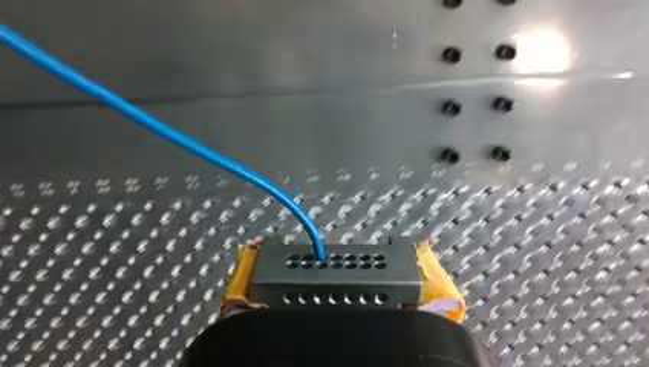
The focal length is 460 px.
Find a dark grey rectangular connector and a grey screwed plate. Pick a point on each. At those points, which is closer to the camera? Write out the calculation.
Dark grey rectangular connector: at (366, 277), depth ≈ 11.0 cm
Grey screwed plate: at (118, 259), depth ≈ 32.3 cm
Comparison: 11.0 < 32.3
Closer: dark grey rectangular connector
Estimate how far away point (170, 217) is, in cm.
31.1
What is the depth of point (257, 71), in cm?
27.6
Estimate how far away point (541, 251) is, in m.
0.306
